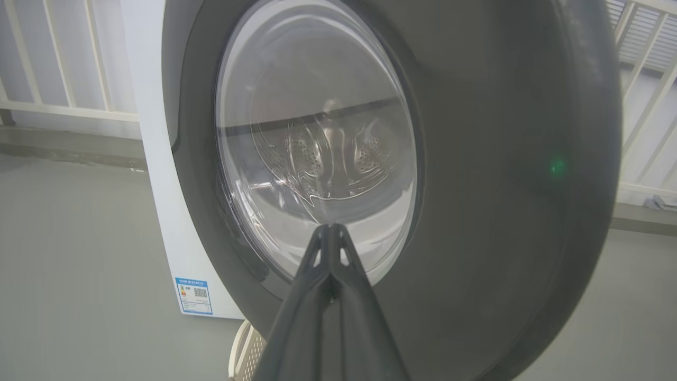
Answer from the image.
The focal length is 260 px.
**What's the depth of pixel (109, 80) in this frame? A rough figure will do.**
The range from the camera to pixel (109, 80) is 102 centimeters.

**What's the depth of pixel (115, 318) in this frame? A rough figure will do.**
In this image, the depth of pixel (115, 318) is roughly 55 centimeters.

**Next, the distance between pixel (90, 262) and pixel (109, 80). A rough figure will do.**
The distance of pixel (90, 262) from pixel (109, 80) is about 77 centimeters.

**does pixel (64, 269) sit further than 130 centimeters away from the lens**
No

